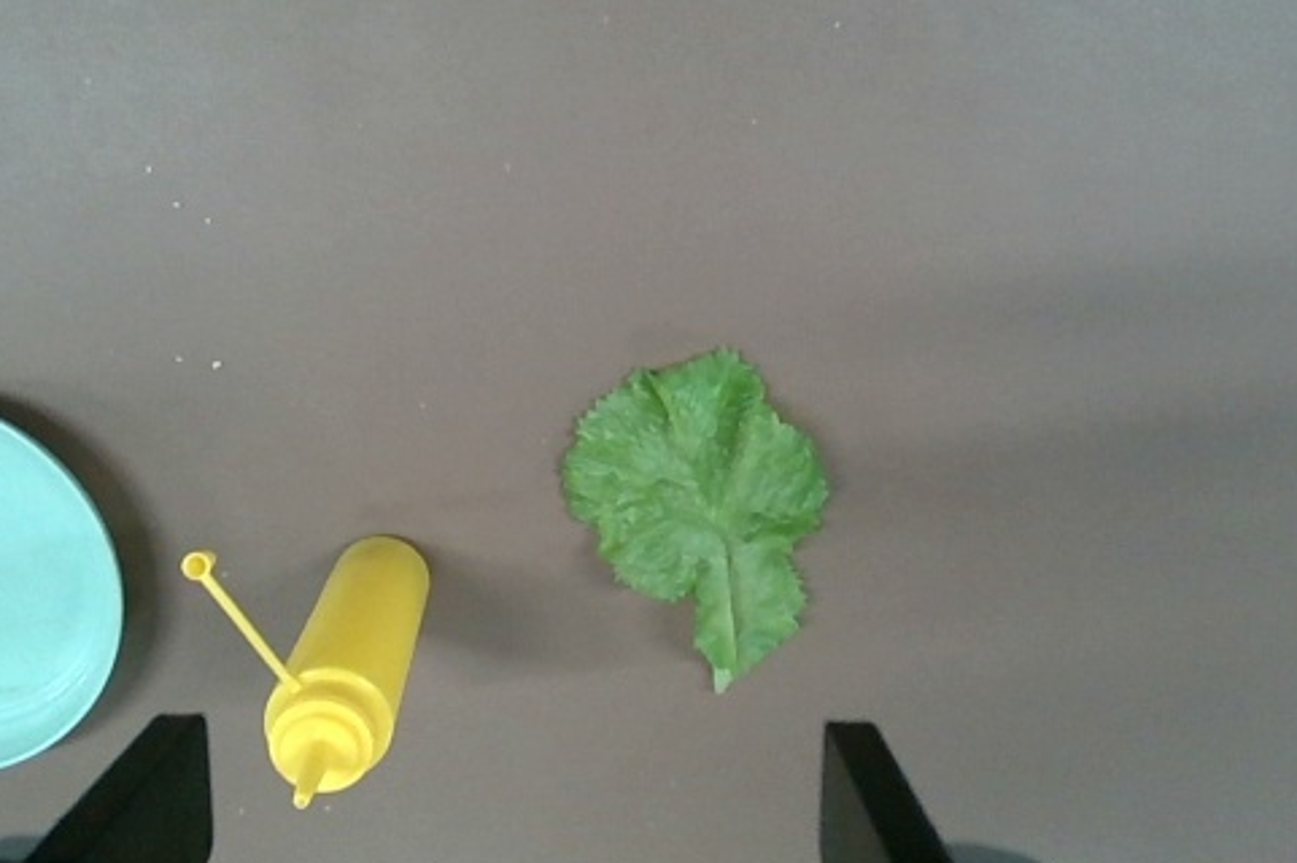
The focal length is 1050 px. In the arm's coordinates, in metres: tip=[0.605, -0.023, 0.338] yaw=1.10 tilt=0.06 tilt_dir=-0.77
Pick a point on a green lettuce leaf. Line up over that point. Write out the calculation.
Green lettuce leaf: at (705, 481)
Going straight down, the gripper lands at: (577, 365)
Error right in the picture ≈ 0.060 m
Error up in the picture ≈ -0.055 m
Picture right, in the arm's axes = (cos(yaw), sin(yaw)) = (cos(1.10), sin(1.10)) = (0.454, 0.891)
Picture up, in the arm's axes = (-sin(yaw), cos(yaw)) = (-0.891, 0.454)
Move = error right × picture right + error up × picture up = 0.060 × (0.454, 0.891) + (-0.055) × (-0.891, 0.454) = (0.076, 0.028) m
Target = tip + move = (0.605, -0.023) + (0.076, 0.028) = (0.681, 0.005) m
Length of the move = √(0.076² + 0.028²) = 0.081 m
Lined up already (within 0.02 m)? 0.081 ≥ 0.02, so no
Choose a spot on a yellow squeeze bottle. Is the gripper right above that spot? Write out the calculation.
Yellow squeeze bottle: at (346, 659)
Going straight down, the gripper lands at: (577, 365)
Error right in the picture ≈ -0.087 m
Error up in the picture ≈ -0.090 m
Picture right, in the arm's axes = (cos(yaw), sin(yaw)) = (cos(1.10), sin(1.10)) = (0.454, 0.891)
Picture up, in the arm's axes = (-sin(yaw), cos(yaw)) = (-0.891, 0.454)
Move = error right × picture right + error up × picture up = -0.087 × (0.454, 0.891) + (-0.090) × (-0.891, 0.454) = (0.041, -0.118) m
Target = tip + move = (0.605, -0.023) + (0.041, -0.118) = (0.646, -0.141) m
Length of the move = √(0.041² + (-0.118)²) = 0.125 m
Lined up (within 0.02 m)? 0.125 ≥ 0.02, so no
